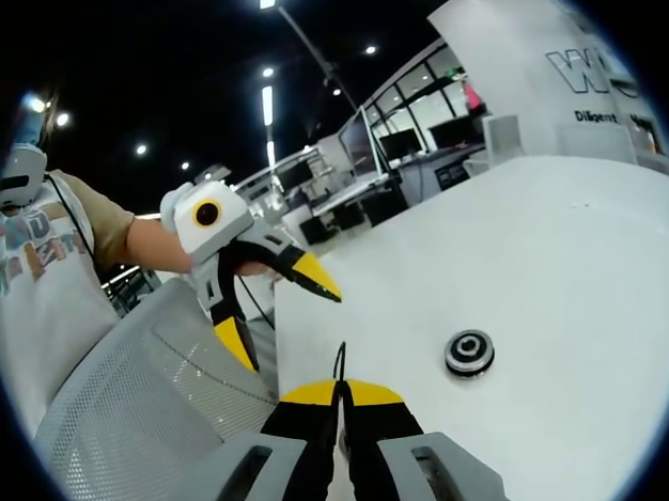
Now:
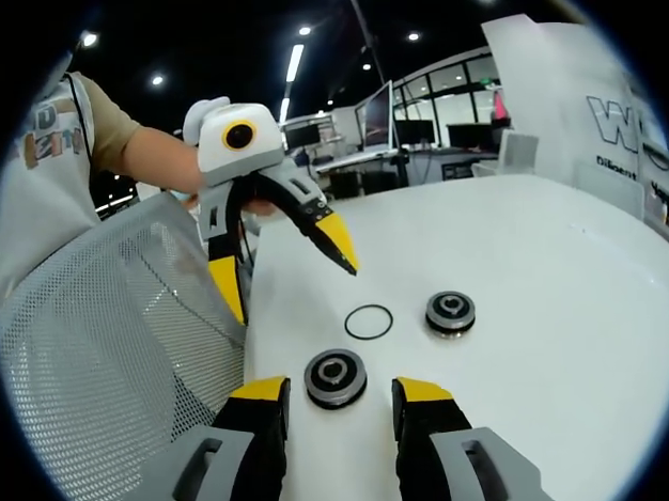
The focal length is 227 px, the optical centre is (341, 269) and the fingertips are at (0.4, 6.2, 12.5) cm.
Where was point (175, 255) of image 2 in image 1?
[198, 334]
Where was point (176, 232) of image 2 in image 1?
[192, 310]
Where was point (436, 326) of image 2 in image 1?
[458, 371]
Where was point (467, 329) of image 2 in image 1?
[488, 366]
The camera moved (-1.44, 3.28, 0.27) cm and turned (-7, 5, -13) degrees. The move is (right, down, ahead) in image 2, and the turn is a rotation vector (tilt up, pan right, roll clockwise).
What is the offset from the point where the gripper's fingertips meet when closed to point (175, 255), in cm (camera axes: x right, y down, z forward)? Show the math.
In image 1: (198, 334)
Lens distortion: too large to triangulate
Depth ~ 21.5 cm
Right of the camera ~ -19.4 cm
Down from the camera ~ -1.6 cm
Offset = (right, down, depth) - fingertips = (-19.4, -1.6, 21.5) - (0.4, 6.2, 12.5) = (-19.8, -7.8, 9.0) cm
Is that point where the fingertips would close? no
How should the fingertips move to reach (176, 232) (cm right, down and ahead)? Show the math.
In image 1: (192, 310)
Lens distortion: too large to triangulate
Depth ~ 23.0 cm
Right of the camera ~ -20.8 cm
Down from the camera ~ -4.7 cm
Offset = (right, down, depth) - fingertips = (-20.8, -4.7, 23.0) - (0.4, 6.2, 12.5) = (-21.2, -10.9, 10.5) cm
Is that point where the fingertips would close? no
